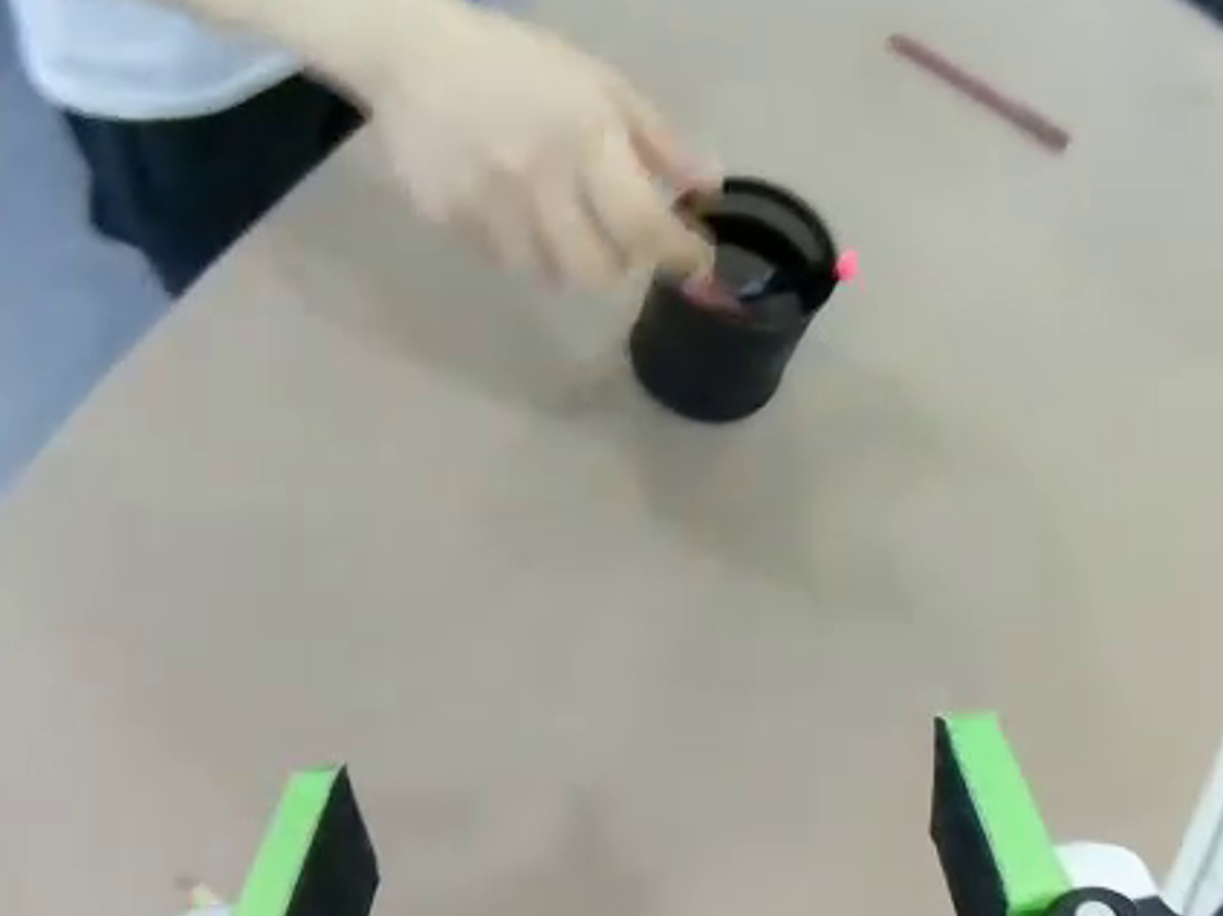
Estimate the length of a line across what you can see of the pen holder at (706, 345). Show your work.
Actual span ≈ 12.2 cm
Edge pixels: (671, 410), (793, 196)
Span in the image = √((793 - 671)² + (410 - 196)²) = 246 px
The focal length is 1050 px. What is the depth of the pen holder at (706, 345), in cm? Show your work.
Depth = focal length · actual span / span in the image = 1050 · 12.2 / 246 = 52.1 cm
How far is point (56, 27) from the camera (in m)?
0.580
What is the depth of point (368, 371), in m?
0.523
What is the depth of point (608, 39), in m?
0.630
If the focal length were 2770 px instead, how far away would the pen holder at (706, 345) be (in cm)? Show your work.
Depth = focal length · actual span / span in the image = 2770 · 12.2 / 246 = 137.4 cm
